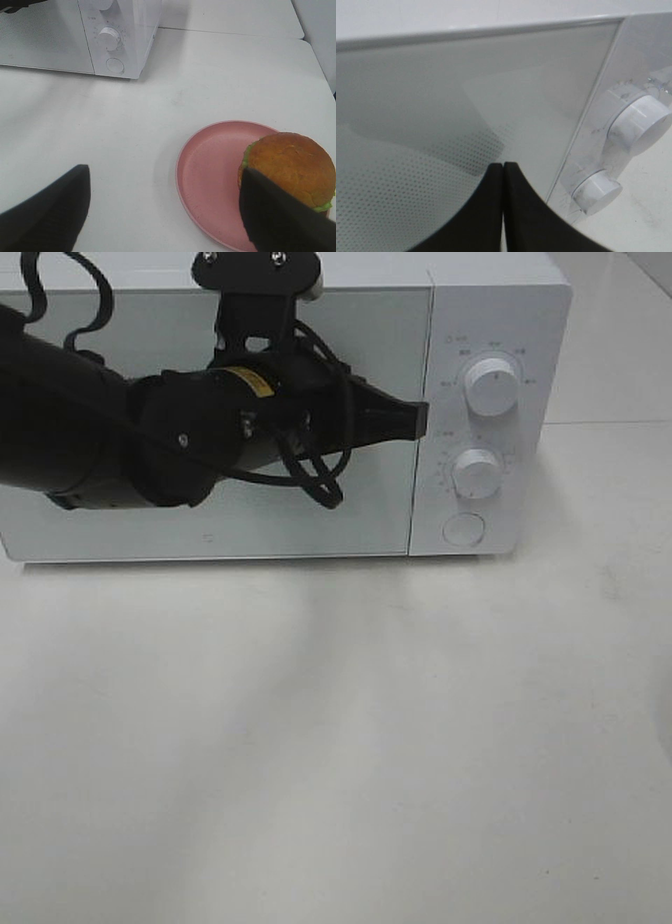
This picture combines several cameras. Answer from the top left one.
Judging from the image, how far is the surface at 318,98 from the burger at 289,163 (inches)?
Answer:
Around 10.9 inches.
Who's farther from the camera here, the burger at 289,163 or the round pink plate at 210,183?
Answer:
The more distant is the round pink plate.
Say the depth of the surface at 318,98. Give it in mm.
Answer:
Looks like 514 millimetres.
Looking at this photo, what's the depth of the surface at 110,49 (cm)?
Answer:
Approximately 46.9 centimetres.
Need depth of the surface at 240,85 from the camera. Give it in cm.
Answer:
It's 54.0 centimetres away.
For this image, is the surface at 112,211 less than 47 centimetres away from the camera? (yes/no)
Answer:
yes
